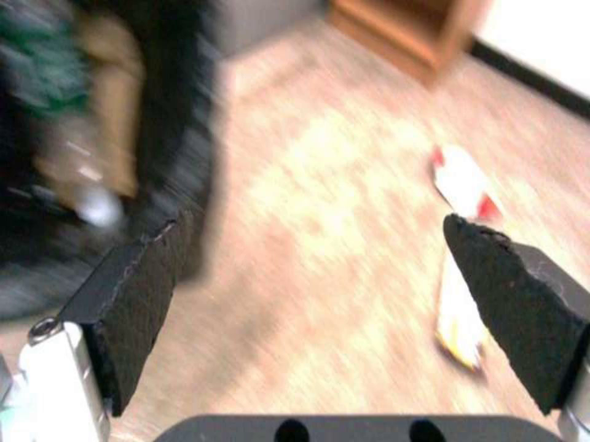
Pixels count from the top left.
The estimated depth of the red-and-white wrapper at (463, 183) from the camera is 64.9 cm.
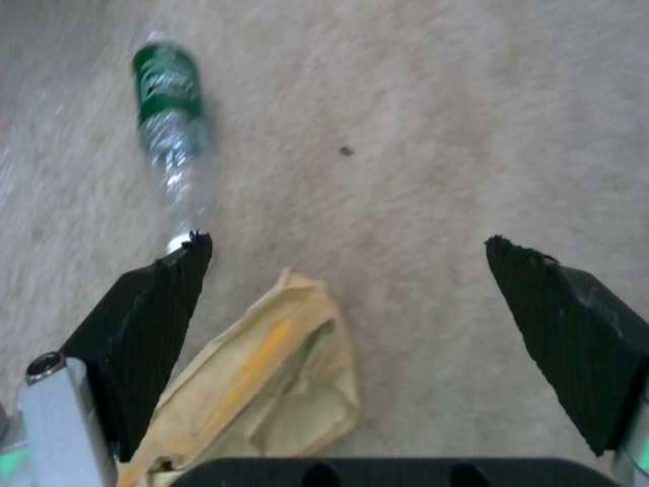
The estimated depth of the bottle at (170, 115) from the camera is 26.6 cm.
